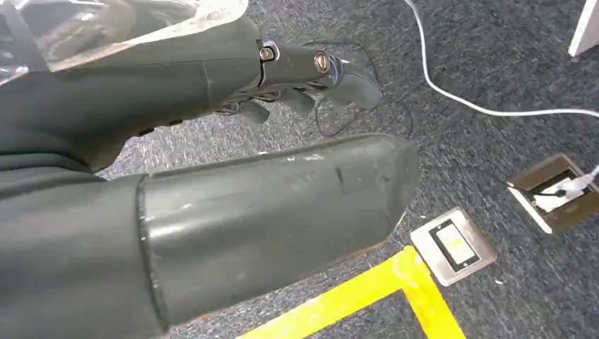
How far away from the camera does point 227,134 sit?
2.680 ft

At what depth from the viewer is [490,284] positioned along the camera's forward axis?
0.55 m

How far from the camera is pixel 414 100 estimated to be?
70.0cm

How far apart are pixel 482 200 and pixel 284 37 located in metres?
0.66

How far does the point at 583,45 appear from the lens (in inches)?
23.71

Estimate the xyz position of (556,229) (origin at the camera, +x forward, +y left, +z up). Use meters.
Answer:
(0.548, -0.462, -0.108)

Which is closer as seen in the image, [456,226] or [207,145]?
[456,226]

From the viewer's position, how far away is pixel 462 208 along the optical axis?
23.80 inches

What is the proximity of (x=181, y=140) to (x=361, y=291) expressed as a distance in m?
0.62

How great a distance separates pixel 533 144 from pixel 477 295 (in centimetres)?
32.1

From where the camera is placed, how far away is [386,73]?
0.74 metres

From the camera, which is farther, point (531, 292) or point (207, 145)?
point (207, 145)

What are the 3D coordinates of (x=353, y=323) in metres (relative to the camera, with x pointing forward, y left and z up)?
(0.602, -0.097, -0.306)

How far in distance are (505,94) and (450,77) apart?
0.12 meters

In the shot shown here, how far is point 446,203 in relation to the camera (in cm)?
61.6

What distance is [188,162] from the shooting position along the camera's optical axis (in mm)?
824

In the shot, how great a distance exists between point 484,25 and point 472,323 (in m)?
0.66

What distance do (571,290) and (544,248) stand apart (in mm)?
75

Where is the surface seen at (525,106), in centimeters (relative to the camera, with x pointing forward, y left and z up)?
(62.8, -46.3, 13.7)

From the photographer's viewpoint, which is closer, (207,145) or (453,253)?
(453,253)

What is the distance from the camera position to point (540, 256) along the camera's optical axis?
54.5 centimetres
